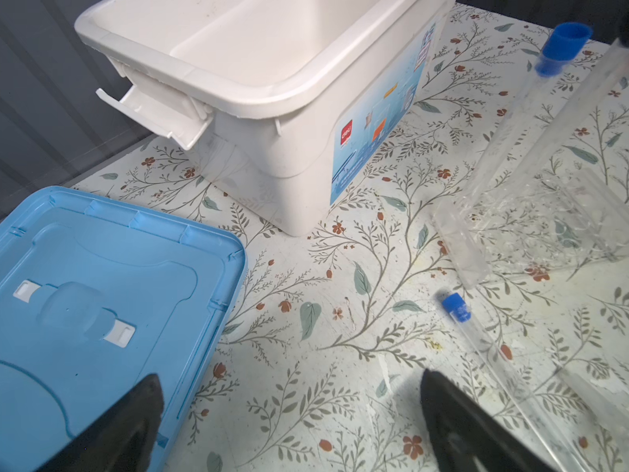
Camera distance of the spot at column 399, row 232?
28 cm.
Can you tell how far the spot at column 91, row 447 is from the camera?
6 cm.
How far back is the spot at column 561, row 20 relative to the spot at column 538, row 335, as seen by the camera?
26 cm.
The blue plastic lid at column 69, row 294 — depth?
26 cm.
